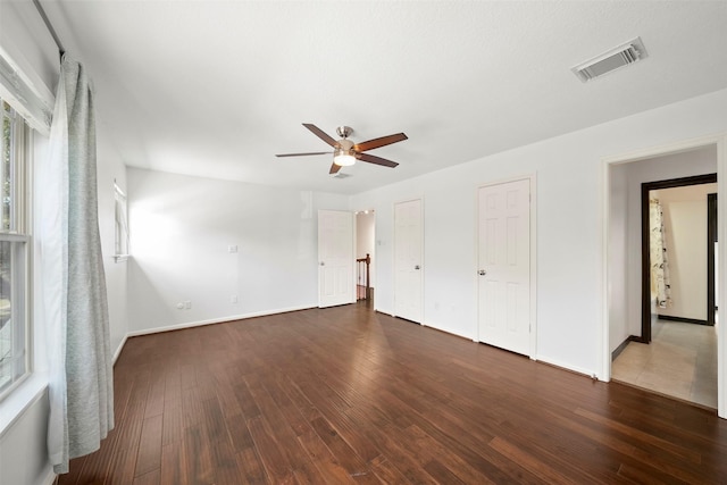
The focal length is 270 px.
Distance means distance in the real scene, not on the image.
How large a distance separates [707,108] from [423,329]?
365 cm

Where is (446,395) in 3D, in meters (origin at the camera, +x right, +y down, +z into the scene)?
(0.74, 1.35, 2.34)

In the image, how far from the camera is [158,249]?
13.4ft

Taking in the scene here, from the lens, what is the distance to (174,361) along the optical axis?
10.00 feet

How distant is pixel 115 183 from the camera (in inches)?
121

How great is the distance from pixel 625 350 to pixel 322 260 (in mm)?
4819

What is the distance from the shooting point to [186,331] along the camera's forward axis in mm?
4148

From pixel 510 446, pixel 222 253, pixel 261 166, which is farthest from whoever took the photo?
pixel 222 253

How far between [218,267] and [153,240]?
992 mm

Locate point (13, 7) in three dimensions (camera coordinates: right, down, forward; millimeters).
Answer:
(-1540, -1033, 1167)

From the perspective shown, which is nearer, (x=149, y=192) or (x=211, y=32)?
(x=211, y=32)

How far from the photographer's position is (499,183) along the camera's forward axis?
11.1 feet

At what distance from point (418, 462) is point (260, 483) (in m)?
0.92

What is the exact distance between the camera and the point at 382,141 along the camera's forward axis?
2264 mm

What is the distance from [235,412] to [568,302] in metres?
3.34

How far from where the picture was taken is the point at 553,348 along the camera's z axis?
290 cm

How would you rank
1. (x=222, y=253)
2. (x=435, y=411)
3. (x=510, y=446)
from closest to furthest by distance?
(x=510, y=446) < (x=435, y=411) < (x=222, y=253)

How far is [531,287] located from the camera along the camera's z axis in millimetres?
3076

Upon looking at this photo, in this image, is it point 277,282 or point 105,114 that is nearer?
point 105,114

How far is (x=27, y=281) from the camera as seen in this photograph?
1390 mm

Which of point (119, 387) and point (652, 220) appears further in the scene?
point (652, 220)

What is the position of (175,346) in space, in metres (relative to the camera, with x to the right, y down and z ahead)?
(-2.47, 1.37, 3.49)

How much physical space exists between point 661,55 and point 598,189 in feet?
4.06
